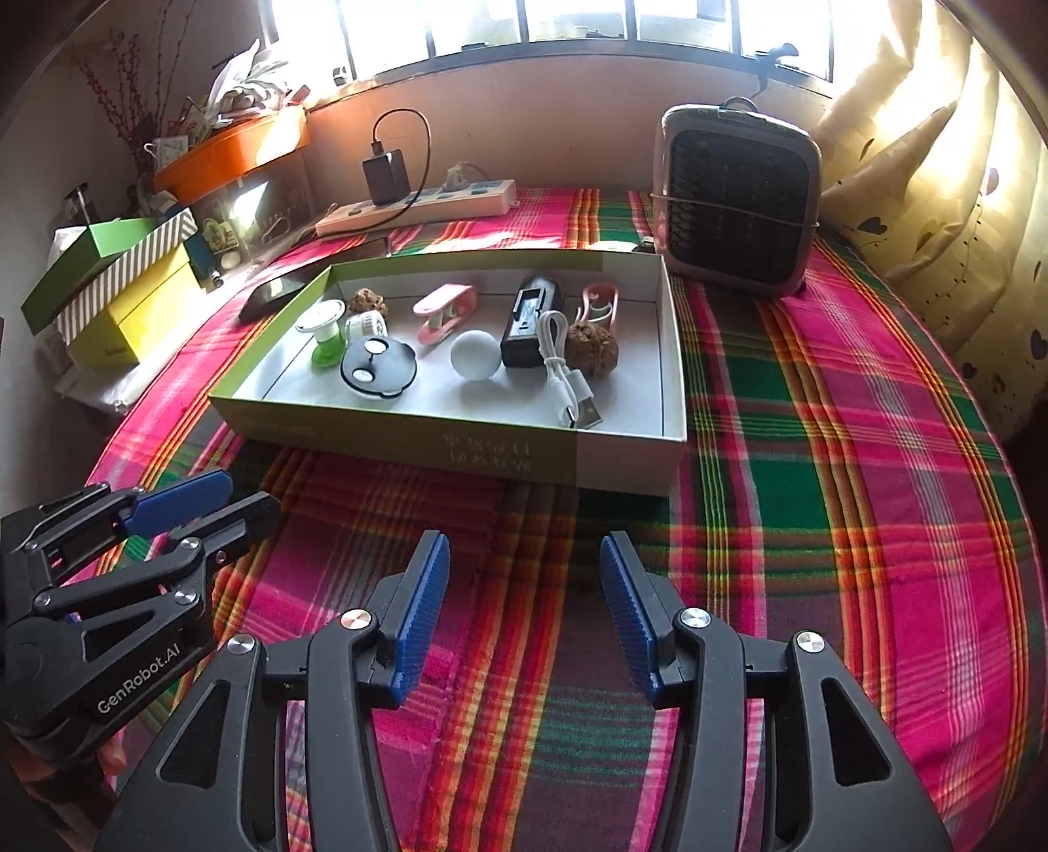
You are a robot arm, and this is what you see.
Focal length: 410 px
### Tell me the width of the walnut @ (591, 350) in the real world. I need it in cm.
Somewhere near 2.7 cm.

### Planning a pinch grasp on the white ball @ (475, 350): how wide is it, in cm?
Looks like 2.5 cm.

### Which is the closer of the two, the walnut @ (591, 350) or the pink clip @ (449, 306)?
The walnut is closest.

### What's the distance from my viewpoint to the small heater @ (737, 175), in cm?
I'd estimate 18.5 cm.

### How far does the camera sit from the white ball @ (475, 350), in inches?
Around 7.6 in.

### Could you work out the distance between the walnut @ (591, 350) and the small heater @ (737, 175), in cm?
They're about 16.1 cm apart.

